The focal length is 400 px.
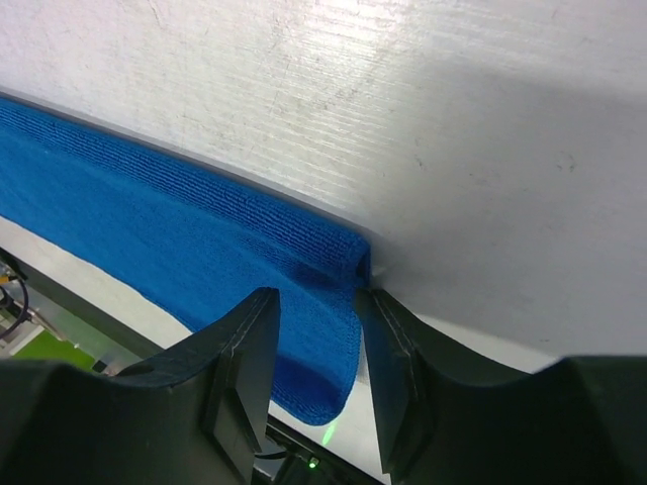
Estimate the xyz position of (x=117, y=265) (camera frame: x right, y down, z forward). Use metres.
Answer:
(-0.134, 0.016, 0.260)

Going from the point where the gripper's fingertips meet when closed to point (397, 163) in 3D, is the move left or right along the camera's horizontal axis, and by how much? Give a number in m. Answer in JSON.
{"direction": "right", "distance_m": 0.022}

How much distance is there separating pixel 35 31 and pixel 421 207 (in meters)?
0.149

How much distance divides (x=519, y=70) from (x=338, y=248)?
0.070 metres

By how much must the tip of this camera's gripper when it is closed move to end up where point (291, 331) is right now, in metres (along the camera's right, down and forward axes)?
(-0.011, 0.025, 0.042)

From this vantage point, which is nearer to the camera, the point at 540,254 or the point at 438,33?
the point at 438,33

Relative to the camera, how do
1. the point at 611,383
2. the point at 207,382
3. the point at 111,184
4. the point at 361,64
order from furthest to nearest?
1. the point at 111,184
2. the point at 361,64
3. the point at 207,382
4. the point at 611,383

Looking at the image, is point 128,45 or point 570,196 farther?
point 128,45

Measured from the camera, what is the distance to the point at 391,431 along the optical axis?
91mm

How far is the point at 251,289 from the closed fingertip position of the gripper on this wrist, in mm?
48

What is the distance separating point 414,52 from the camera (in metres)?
0.079

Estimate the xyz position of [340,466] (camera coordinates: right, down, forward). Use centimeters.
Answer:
(1.8, 21.2, 37.3)

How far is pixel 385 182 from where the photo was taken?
10.8cm

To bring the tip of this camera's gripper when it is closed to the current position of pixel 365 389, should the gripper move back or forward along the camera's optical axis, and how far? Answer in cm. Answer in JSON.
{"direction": "forward", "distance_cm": 7.2}

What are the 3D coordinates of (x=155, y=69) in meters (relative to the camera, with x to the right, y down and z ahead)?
(-0.052, -0.054, 0.123)

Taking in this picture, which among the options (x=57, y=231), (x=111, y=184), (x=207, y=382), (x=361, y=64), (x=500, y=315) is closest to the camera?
(x=207, y=382)

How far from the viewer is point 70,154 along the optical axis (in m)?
0.172

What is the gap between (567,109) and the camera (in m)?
0.072

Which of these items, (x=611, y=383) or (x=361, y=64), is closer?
(x=611, y=383)

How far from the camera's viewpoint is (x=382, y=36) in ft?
0.264

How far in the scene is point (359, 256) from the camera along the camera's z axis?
12.6cm

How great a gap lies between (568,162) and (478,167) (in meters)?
0.018

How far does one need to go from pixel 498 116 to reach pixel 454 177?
1.9 centimetres

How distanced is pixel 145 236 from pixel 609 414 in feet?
0.687

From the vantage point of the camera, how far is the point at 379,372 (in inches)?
4.32

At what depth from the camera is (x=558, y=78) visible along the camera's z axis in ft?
0.228

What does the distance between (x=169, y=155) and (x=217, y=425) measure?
0.114 metres
